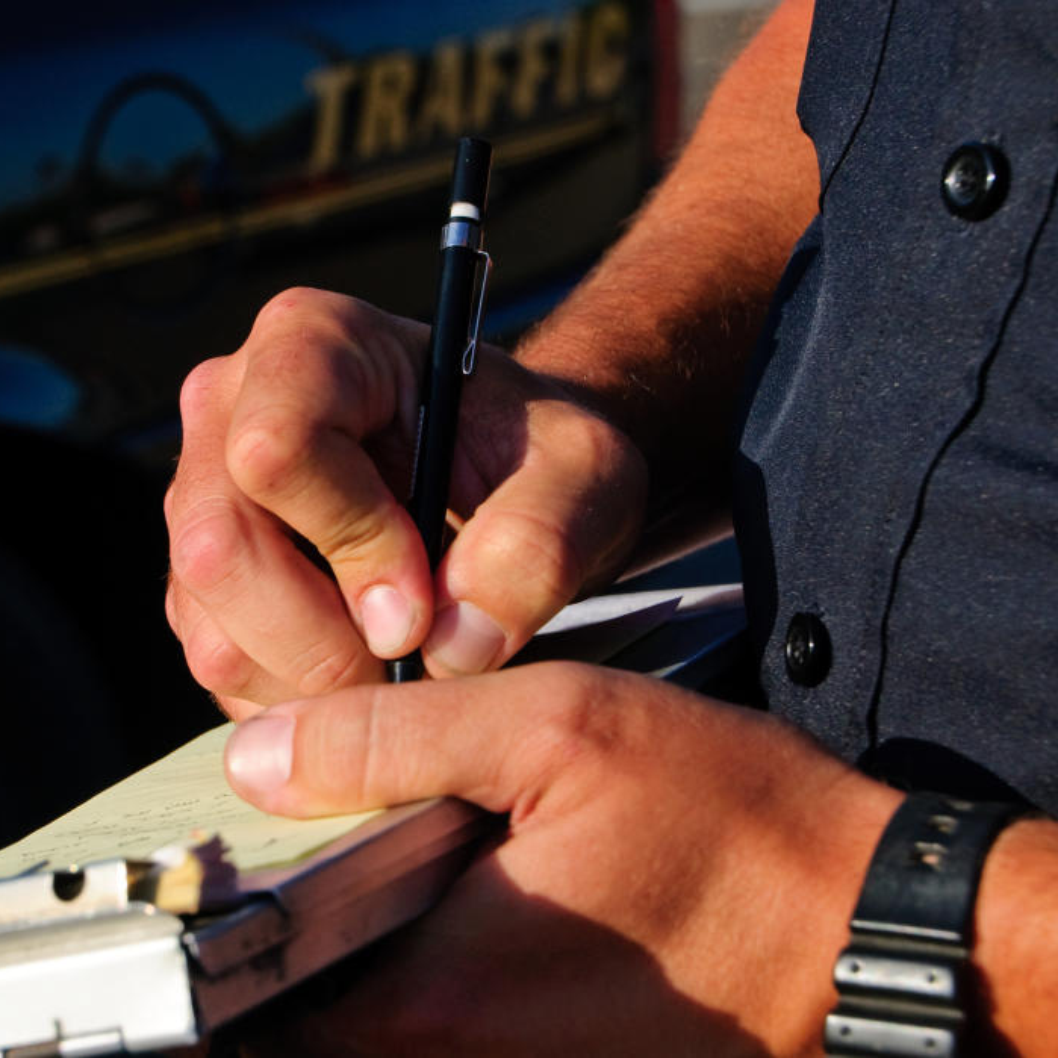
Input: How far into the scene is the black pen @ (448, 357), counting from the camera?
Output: 52.8 centimetres.
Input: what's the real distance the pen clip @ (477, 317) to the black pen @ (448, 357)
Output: 1.3 centimetres.
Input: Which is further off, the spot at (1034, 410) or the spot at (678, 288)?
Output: The spot at (678, 288).
